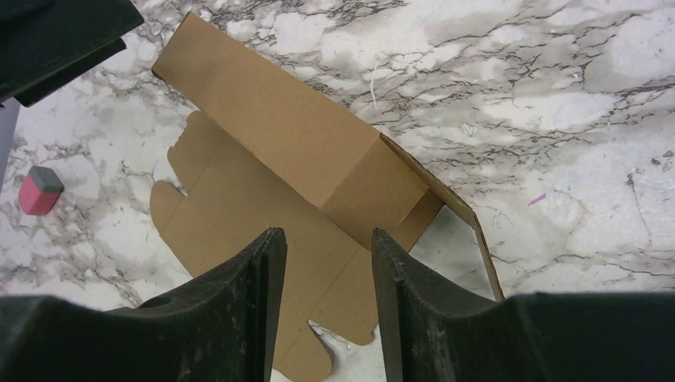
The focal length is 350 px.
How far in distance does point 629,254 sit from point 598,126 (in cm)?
7.9

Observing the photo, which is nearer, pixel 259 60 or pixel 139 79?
pixel 259 60

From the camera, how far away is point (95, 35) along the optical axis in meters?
0.166

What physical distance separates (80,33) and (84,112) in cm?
33.1

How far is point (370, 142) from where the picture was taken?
0.167m

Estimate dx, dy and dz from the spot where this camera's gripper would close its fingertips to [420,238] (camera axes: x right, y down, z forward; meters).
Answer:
(0.063, 0.013, 0.098)

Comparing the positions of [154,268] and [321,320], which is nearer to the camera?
[321,320]

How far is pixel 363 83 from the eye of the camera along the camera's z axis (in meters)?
0.281

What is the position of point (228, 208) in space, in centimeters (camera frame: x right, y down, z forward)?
(-10.3, 1.5, 31.8)

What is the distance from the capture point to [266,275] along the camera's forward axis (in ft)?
0.352

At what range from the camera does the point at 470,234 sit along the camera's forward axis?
234 mm

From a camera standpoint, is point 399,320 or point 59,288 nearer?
point 399,320

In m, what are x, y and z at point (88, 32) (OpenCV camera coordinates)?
(-0.121, -0.077, 0.164)

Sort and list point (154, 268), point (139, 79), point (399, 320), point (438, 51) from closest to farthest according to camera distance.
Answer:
point (399, 320) < point (438, 51) < point (154, 268) < point (139, 79)

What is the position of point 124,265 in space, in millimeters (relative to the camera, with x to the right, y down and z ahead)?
(-229, 77, 364)

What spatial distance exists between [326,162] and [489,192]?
0.409 feet

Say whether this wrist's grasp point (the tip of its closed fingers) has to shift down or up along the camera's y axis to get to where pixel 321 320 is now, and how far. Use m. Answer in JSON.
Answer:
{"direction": "down", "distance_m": 0.080}

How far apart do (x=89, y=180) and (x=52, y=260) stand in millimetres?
111

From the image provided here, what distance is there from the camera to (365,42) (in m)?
0.284

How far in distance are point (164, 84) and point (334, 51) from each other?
20.3 cm

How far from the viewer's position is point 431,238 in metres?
0.244

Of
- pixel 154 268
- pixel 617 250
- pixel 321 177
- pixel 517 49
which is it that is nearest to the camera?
pixel 321 177

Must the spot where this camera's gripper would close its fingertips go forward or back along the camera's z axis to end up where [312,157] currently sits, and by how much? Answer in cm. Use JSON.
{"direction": "forward", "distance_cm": 2.7}

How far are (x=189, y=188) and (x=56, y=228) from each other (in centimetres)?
22.2

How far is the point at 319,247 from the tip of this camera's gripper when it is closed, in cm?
13.1

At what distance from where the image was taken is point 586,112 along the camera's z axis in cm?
21.6

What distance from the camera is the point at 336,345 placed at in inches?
10.31
